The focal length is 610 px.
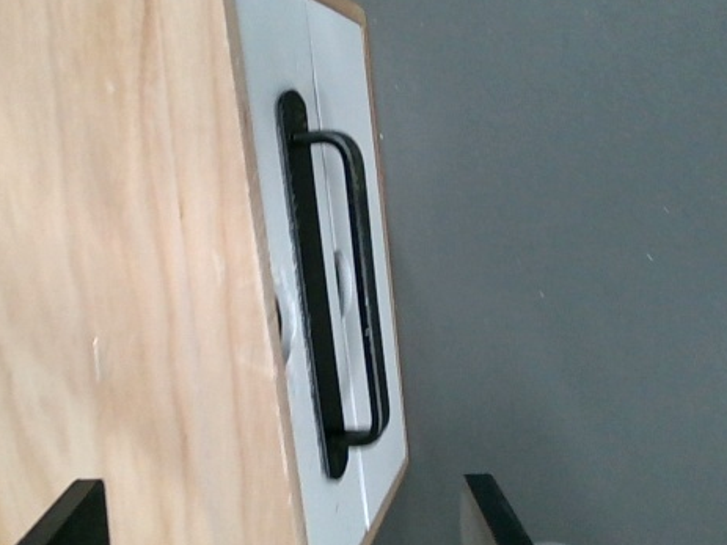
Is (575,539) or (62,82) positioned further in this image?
(575,539)

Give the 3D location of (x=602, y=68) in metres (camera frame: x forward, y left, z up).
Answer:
(0.400, -0.152, 0.130)

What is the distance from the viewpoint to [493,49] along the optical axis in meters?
0.416

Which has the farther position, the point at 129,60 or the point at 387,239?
the point at 387,239

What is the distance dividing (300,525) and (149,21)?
242mm

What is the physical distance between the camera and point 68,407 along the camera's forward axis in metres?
0.316

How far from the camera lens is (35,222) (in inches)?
11.66

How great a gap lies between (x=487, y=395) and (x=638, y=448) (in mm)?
110

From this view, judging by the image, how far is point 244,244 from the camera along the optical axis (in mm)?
264

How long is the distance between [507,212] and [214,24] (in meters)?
0.255

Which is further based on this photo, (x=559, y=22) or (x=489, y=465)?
(x=489, y=465)

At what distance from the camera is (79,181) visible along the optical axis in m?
0.283

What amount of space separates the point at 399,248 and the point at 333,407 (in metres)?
0.168

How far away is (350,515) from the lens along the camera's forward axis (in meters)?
0.362

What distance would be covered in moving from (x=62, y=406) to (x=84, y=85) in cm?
16.8

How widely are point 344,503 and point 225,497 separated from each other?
8.3cm

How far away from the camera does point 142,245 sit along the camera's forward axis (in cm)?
28.0

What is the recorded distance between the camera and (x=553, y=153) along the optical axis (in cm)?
41.8

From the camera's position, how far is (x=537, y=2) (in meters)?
0.402

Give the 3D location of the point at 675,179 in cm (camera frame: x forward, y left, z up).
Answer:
(40.1, -19.9, 5.9)

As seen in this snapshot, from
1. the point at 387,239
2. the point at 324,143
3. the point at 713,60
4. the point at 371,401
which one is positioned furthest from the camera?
the point at 387,239

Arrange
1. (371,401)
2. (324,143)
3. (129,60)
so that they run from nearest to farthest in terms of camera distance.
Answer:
(129,60) < (324,143) < (371,401)

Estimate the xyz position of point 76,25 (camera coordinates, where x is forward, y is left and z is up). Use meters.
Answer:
(0.266, 0.129, 0.111)
